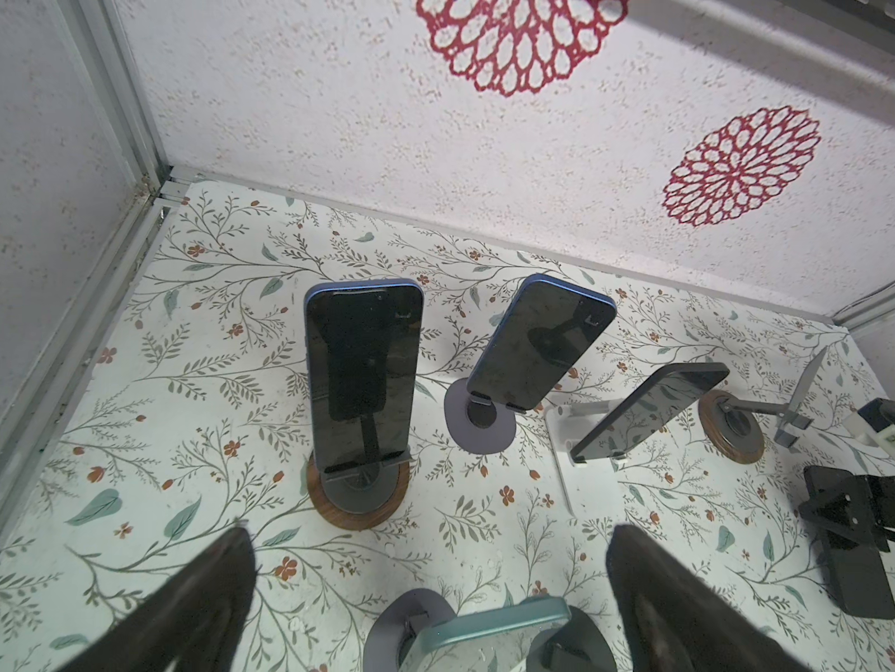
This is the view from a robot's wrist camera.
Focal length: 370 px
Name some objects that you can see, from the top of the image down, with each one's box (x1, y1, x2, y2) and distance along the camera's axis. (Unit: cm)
1. black smartphone: [467, 274, 616, 412]; 28.3 cm
2. black smartphone: [305, 279, 423, 477]; 22.9 cm
3. phone stand: [698, 348, 827, 464]; 48.8 cm
4. black smartphone: [570, 362, 729, 463]; 29.6 cm
5. phone stand: [444, 378, 516, 455]; 40.4 cm
6. phone stand: [544, 400, 625, 520]; 39.8 cm
7. phone stand: [306, 415, 409, 530]; 33.5 cm
8. phone stand: [362, 589, 456, 672]; 29.6 cm

